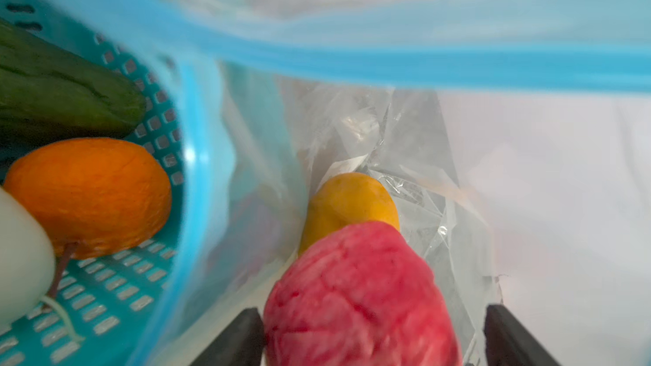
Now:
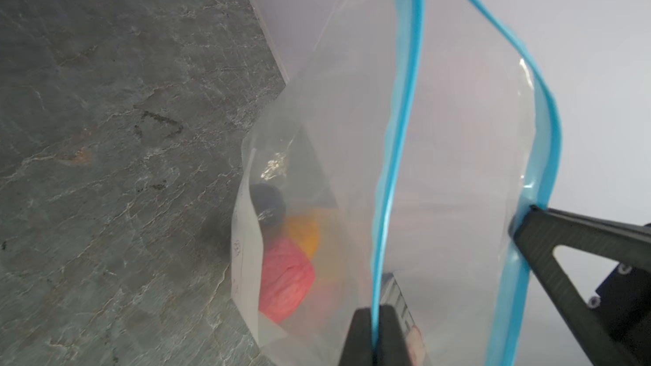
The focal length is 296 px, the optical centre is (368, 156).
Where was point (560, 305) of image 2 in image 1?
moved
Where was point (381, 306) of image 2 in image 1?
on the gripper
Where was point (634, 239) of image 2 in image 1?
moved
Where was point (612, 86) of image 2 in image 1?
out of view
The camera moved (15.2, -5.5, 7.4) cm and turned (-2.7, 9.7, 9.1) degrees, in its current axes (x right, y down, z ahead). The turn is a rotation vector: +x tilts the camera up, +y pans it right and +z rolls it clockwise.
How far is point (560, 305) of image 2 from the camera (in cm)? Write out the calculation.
In image 1: it moved, so can't triangulate
Depth by eye: about 11.9 cm
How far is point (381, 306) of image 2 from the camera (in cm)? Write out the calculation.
In image 1: it moves with the camera, so can't triangulate
Depth by eye: about 9.1 cm
